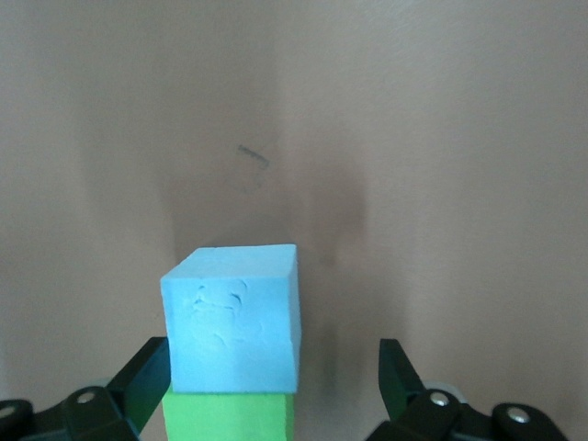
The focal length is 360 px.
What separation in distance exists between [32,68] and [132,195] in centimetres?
9.0

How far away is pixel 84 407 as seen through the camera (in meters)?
0.10

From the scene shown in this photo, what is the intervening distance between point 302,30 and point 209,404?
20.1 cm

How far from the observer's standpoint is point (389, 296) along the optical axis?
22.1 cm

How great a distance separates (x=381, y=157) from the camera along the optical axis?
206mm

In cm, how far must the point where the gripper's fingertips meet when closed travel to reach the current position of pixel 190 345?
4.0

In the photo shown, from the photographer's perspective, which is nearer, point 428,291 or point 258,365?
point 258,365

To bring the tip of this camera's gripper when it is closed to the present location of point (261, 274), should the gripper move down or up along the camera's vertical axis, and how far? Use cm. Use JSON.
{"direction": "up", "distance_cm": 3.9}

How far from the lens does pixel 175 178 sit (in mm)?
212

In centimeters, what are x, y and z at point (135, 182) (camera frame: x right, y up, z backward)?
(-9.7, 2.5, -21.3)

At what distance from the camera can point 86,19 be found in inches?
7.79

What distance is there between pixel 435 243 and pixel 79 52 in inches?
9.23

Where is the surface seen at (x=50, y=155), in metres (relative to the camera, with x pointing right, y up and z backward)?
(-0.149, 0.041, -0.212)

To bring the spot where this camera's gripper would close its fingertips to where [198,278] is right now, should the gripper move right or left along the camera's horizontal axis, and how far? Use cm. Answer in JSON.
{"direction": "left", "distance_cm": 3.5}

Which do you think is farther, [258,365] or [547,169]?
[547,169]

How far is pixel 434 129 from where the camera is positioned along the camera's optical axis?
0.20 m

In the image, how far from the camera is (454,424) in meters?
0.10

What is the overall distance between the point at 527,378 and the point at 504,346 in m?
0.03

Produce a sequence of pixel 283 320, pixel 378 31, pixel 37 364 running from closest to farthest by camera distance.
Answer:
pixel 283 320
pixel 378 31
pixel 37 364

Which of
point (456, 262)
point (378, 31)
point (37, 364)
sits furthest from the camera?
point (37, 364)

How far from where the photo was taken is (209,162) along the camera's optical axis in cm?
21.0

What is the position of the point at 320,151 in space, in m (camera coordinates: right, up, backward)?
(0.013, 0.042, -0.206)

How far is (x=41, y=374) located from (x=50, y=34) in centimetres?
21.6

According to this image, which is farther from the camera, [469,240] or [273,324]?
[469,240]

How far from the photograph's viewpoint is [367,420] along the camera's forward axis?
0.24 metres

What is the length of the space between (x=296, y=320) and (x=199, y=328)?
0.05 m

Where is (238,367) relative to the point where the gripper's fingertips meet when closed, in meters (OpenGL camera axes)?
(-0.017, -0.005, -0.003)
